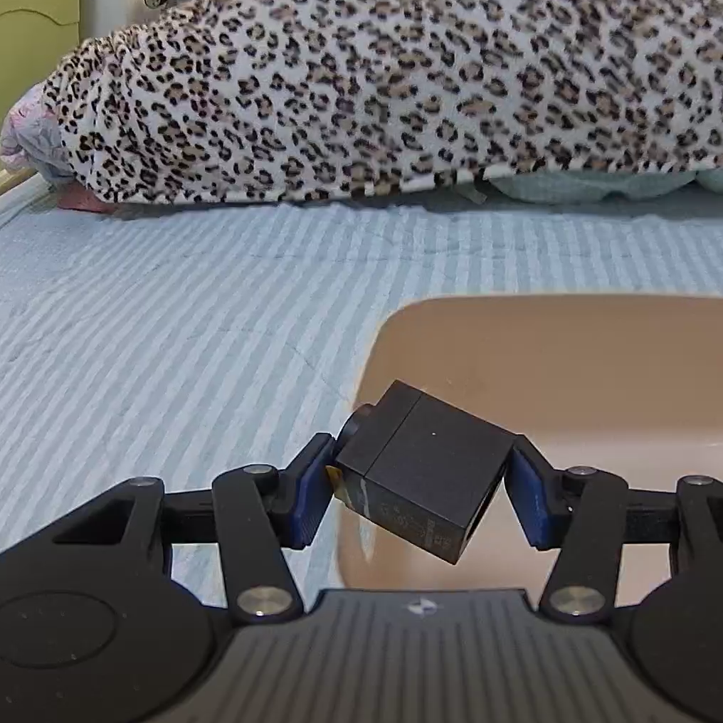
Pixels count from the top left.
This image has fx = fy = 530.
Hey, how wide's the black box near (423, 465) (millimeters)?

About 37 mm, judging by the image.

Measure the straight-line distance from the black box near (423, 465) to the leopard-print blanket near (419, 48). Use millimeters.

Straight line: 543 mm.

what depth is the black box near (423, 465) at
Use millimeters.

The depth is 125 mm.

